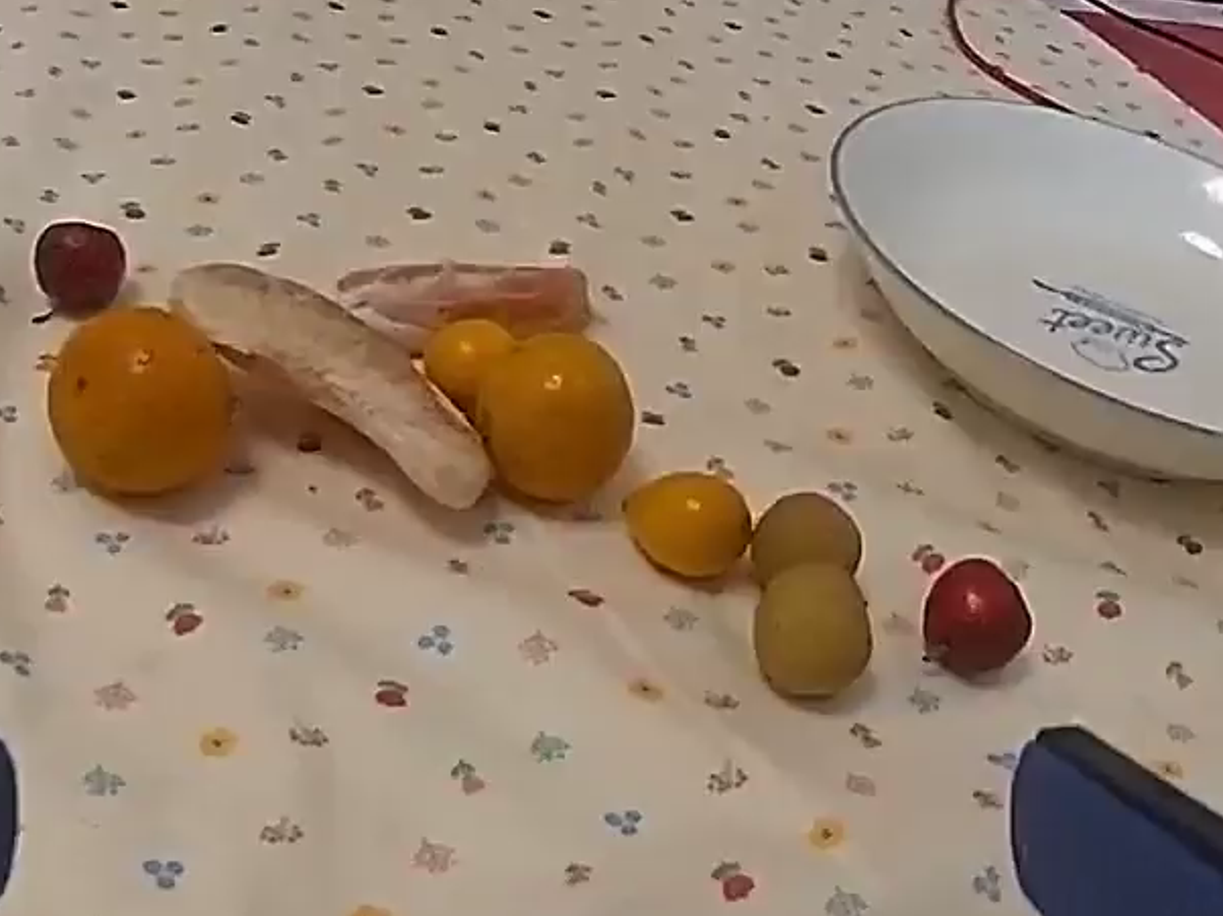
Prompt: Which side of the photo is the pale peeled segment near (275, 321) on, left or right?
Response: left

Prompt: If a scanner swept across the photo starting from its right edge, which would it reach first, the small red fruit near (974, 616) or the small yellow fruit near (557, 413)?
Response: the small red fruit

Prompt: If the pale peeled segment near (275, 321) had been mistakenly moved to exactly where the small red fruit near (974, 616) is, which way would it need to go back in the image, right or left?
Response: left

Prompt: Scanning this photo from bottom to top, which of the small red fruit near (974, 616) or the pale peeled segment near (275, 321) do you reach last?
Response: the pale peeled segment

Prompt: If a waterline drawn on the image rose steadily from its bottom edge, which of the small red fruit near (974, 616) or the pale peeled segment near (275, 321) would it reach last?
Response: the pale peeled segment

